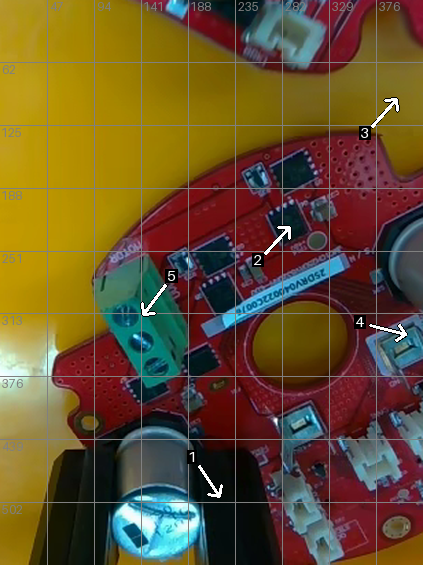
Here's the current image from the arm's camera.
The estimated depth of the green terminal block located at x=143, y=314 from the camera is 9 cm.
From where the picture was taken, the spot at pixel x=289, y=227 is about 9 cm away.
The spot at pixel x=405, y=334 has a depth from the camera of 11 cm.
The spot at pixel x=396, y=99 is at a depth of 9 cm.
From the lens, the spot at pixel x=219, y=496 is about 10 cm away.
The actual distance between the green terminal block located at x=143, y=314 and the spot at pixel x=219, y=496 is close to 3 cm.
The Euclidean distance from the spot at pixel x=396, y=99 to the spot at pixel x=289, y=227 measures 3 cm.
